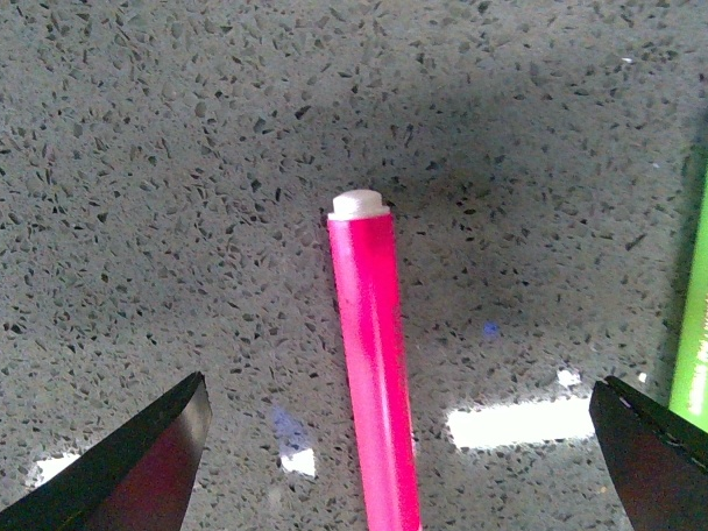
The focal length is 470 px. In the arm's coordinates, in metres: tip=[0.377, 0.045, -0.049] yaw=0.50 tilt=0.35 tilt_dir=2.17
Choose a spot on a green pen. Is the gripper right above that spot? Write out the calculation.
Green pen: at (699, 383)
Spot straight below the gripper: (388, 366)
Error right in the image ≈ 0.081 m
Error up in the image ≈ -0.004 m
Image right, in the arm's axes = (cos(yaw), sin(yaw)) = (cos(0.50), sin(0.50)) = (0.878, 0.479)
Image up, in the arm's axes = (-sin(yaw), cos(yaw)) = (-0.479, 0.878)
Move = error right × image right + error up × image up = 0.081 × (0.878, 0.479) + (-0.004) × (-0.479, 0.878) = (0.073, 0.035) m
New position = tip + move = (0.377, 0.045) + (0.073, 0.035) = (0.450, 0.080) m
Distance to move = √(0.073² + 0.035²) = 0.081 m
Lined up (within 0.02 m)? 0.081 ≥ 0.02, so no
